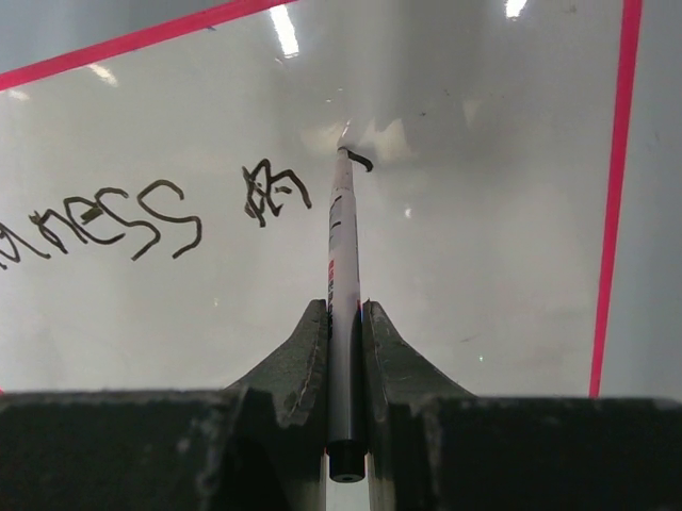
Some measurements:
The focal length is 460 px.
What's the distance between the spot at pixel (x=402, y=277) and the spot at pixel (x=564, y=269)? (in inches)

3.1 inches

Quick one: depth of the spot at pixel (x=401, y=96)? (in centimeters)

17.6 centimeters

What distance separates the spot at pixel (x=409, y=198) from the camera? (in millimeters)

205 millimeters

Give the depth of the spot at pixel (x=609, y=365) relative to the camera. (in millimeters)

325 millimeters

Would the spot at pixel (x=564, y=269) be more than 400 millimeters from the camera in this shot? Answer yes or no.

no

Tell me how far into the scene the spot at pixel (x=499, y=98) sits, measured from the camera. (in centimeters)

17.3 centimeters

